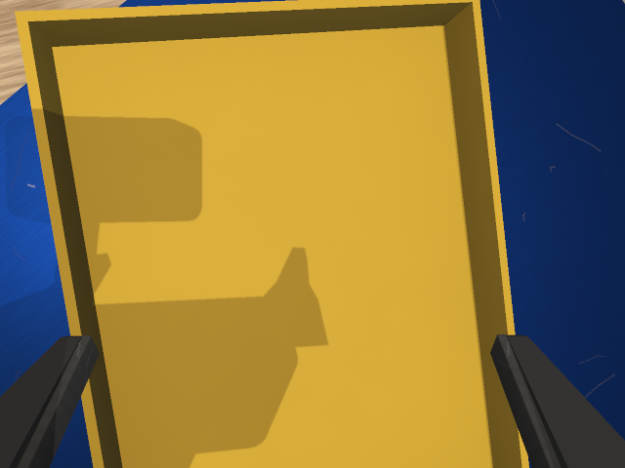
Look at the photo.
<question>Work out how far the spot at <134, 93> is from the camera's viewpoint.
Options: 44.5 centimeters | 21.5 centimeters | 92.1 centimeters</question>
<answer>21.5 centimeters</answer>
<question>From the camera, how far is the spot at <605, 381>?
Options: 28.2 centimeters | 13.7 centimeters</question>
<answer>28.2 centimeters</answer>
<question>I'd like the distance from the camera to the spot at <565, 0>.
Options: 16.5 centimeters | 26.6 centimeters | 10.3 centimeters | 6.4 centimeters</question>
<answer>26.6 centimeters</answer>
